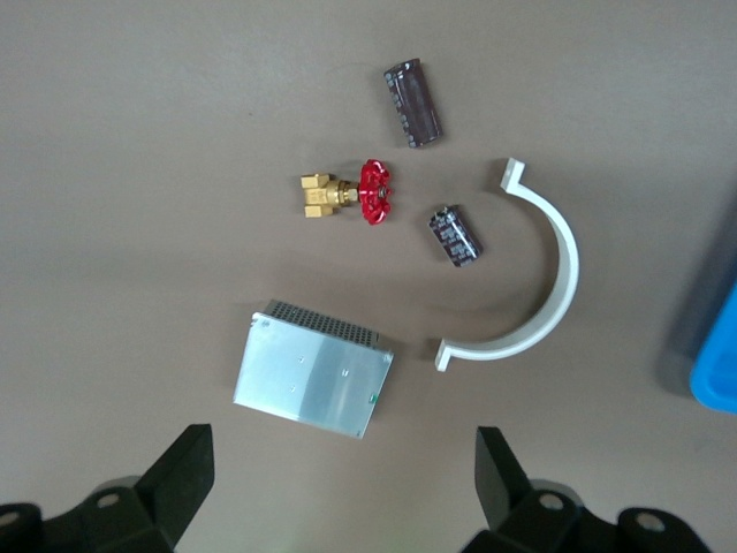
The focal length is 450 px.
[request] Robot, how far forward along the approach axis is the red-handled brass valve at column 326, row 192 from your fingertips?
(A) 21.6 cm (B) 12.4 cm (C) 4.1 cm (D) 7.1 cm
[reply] (A) 21.6 cm
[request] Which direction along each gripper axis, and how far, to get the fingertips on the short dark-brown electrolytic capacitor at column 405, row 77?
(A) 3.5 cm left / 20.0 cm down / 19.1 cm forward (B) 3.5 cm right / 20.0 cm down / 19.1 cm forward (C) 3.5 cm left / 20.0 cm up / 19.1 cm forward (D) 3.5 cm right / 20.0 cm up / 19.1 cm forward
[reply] (D) 3.5 cm right / 20.0 cm up / 19.1 cm forward
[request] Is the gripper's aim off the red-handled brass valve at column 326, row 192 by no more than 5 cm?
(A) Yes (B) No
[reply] (B) No
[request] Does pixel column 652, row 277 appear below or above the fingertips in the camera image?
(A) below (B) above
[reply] (B) above
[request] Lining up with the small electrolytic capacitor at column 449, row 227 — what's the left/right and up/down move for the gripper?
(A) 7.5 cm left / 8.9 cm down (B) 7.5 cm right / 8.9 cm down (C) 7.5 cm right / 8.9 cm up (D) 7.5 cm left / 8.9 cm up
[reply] (C) 7.5 cm right / 8.9 cm up
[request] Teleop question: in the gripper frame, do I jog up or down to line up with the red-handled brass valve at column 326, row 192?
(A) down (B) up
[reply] (B) up
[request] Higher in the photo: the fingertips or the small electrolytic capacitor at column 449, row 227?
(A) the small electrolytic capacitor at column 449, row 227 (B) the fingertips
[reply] (A) the small electrolytic capacitor at column 449, row 227
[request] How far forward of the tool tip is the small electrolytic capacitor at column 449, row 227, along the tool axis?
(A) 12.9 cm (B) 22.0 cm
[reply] (B) 22.0 cm
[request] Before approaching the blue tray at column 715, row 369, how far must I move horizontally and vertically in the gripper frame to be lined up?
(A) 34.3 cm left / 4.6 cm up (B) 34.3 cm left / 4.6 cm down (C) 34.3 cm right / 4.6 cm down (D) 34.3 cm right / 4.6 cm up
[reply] (C) 34.3 cm right / 4.6 cm down
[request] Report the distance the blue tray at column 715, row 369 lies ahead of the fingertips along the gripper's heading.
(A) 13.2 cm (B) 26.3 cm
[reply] (B) 26.3 cm
